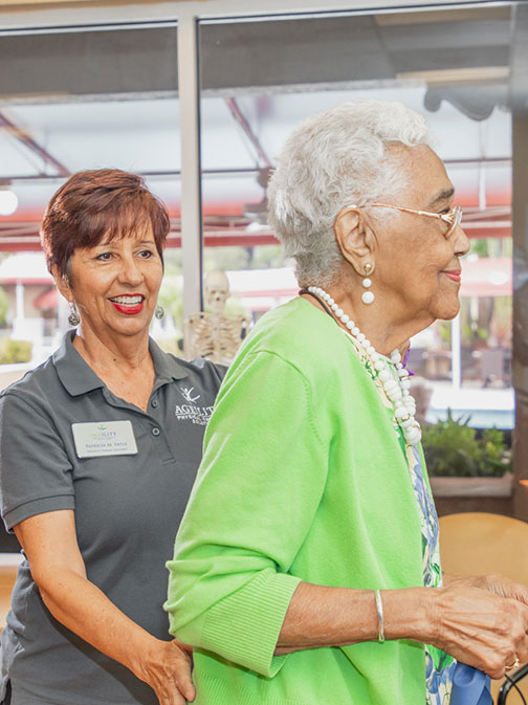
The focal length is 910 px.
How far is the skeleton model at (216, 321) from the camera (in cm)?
340.0
